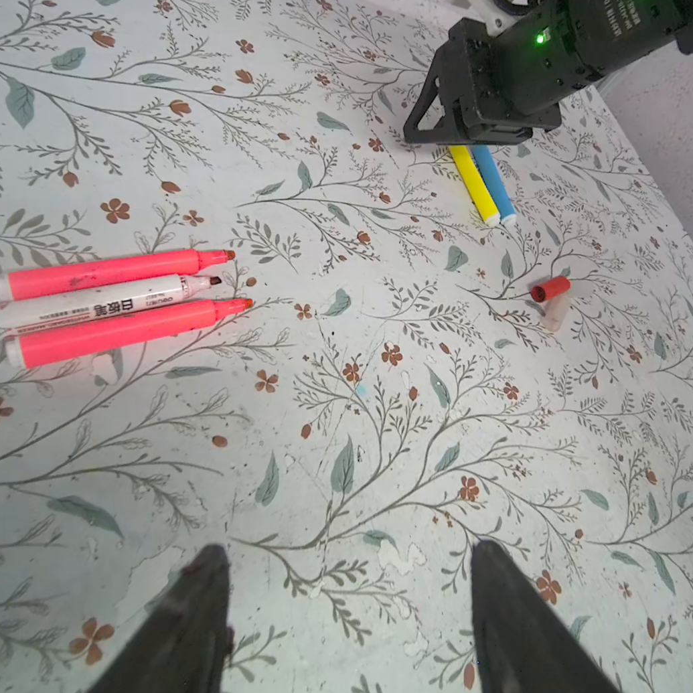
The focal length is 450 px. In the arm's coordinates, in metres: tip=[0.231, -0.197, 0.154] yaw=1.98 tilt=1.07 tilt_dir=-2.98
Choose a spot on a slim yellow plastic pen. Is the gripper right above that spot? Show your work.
Slim yellow plastic pen: pixel (489, 211)
Spot straight below the gripper: (215, 592)
Offset right in the picture ≈ 0.211 m
Offset up in the picture ≈ 0.295 m
Picture right, in the arm's axes = (cos(yaw), sin(yaw)) = (cos(1.98), sin(1.98)) = (-0.398, 0.917)
Picture up, in the arm's axes = (-sin(yaw), cos(yaw)) = (-0.917, -0.398)
Move = offset right · picture right + offset up · picture up = 0.211 · (-0.398, 0.917) + 0.295 · (-0.917, -0.398) = (-0.354, 0.076) m
Goal = tip + move = (0.231, -0.197) + (-0.354, 0.076) = (-0.123, -0.121) m
Length of the move = √((-0.354)² + 0.076²) = 0.362 m
Lined up (within 0.02 m)? 0.362 ≥ 0.02, so no
